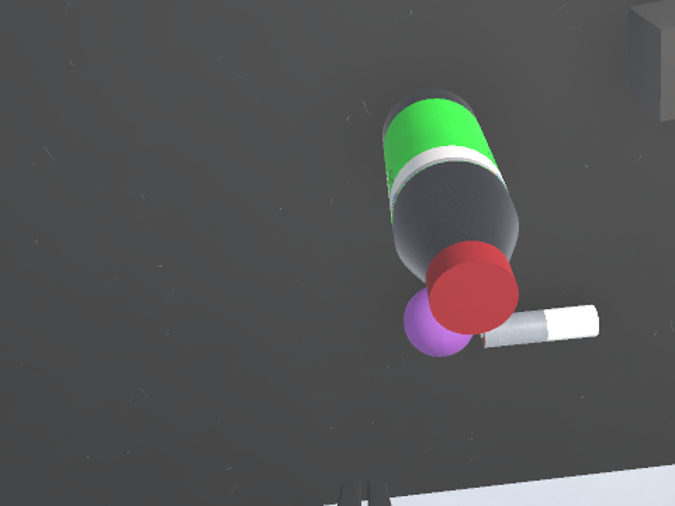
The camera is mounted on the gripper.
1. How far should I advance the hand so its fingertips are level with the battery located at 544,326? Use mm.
Around 250 mm forward.
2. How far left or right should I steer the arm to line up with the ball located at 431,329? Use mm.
36 mm right, more or less.
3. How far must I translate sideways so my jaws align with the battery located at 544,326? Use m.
Roughly 0.103 m right.
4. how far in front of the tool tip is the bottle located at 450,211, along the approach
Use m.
0.151 m from the fingertips.
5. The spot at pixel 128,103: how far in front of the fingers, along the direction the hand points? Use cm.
Close to 26.5 cm.
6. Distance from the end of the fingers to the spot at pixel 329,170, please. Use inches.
About 10.9 in straight-line.
